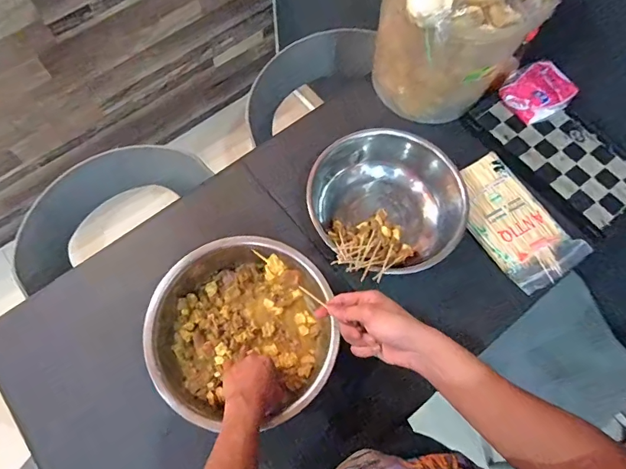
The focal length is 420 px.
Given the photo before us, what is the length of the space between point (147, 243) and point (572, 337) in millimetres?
1075

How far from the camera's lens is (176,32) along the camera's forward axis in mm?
1460

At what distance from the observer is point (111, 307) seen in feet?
2.92

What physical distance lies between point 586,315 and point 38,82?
1696 millimetres

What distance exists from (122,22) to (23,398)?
115.2cm

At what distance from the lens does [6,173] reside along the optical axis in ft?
4.46

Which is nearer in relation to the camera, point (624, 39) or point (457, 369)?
point (457, 369)

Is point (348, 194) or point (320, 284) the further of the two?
point (348, 194)

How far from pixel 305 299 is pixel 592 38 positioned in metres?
0.69

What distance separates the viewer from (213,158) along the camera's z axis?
68.29 inches

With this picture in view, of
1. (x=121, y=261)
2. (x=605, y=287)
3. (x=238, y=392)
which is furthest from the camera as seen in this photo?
(x=605, y=287)

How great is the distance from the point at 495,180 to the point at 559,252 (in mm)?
177

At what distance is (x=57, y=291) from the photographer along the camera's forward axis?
833mm

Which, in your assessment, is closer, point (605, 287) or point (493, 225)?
point (493, 225)

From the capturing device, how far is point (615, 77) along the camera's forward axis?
801 millimetres

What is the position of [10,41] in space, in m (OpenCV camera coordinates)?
(-0.836, -0.533, 1.127)

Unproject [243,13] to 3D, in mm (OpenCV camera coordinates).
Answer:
(-264, -818, 1567)

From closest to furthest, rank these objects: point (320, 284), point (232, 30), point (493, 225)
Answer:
point (320, 284) < point (493, 225) < point (232, 30)

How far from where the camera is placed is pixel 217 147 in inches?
67.85

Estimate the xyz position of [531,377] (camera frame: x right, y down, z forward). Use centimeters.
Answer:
(53.9, 35.7, 106.6)

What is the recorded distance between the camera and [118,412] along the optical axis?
0.79m

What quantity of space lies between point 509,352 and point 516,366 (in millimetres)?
36

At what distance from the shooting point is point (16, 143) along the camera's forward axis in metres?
1.34
